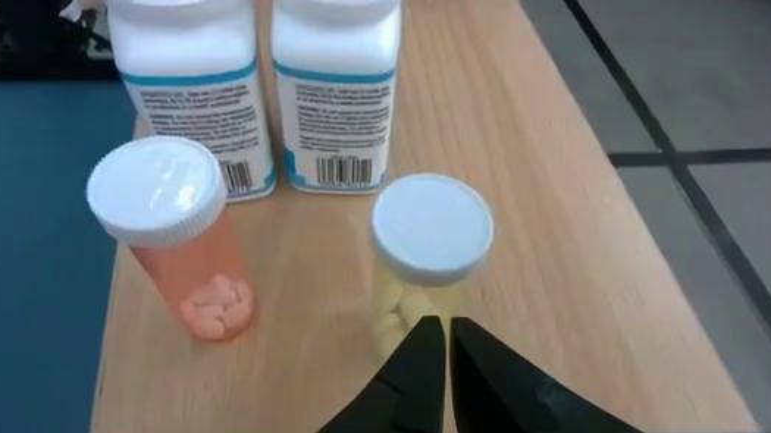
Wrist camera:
(1) Let's figure out how wide the bottle at 156,188 is.
Solution: The width across the bottle at 156,188 works out to 2.4 cm.
(2) the depth at the bottle at 156,188?
Solution: The camera sees the bottle at 156,188 at a depth of 9.9 cm.
